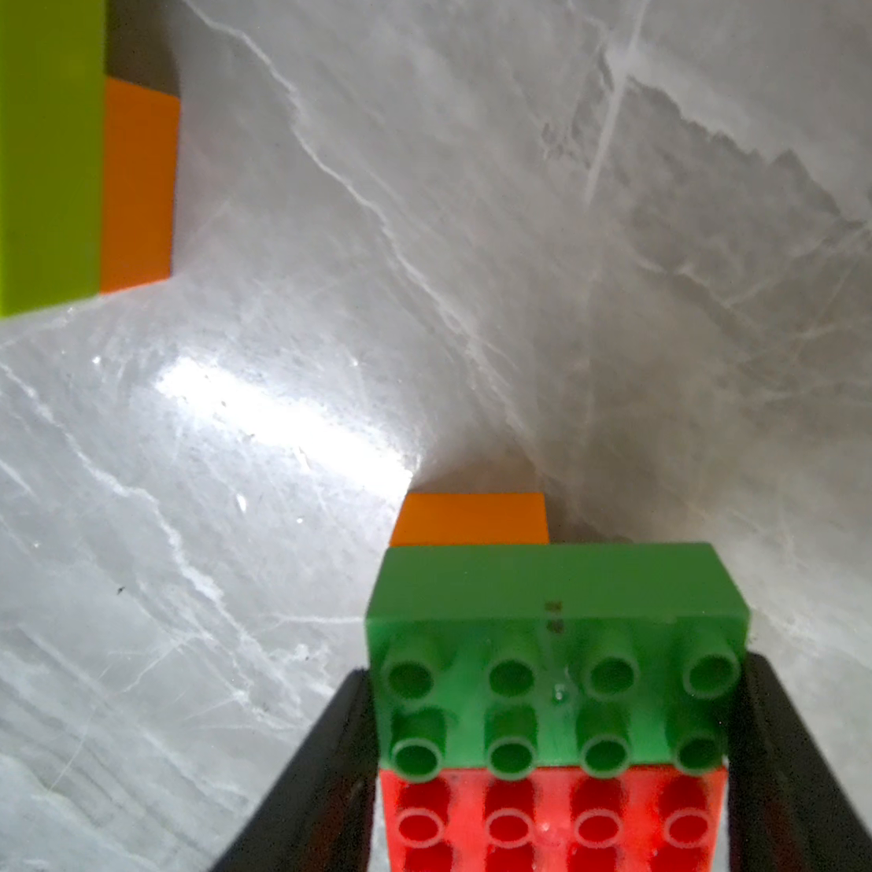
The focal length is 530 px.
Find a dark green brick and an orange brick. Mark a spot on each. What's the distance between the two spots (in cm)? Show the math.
Dark green brick: pixel (542, 599), depth ≈ 8.8 cm
Orange brick: pixel (468, 519), depth ≈ 11.3 cm
Offset in the image plane ≈ 1.6 cm
Depth offset = 11.3 - 8.8 = 2.5 cm
Straight-line distance = sqrt(offset in the image plane^2 + depth offset^2) = sqrt(1.6^2 + 2.5^2) = 3.0 cm
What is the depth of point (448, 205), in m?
0.103
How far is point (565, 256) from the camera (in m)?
0.106
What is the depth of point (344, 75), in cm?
9.6
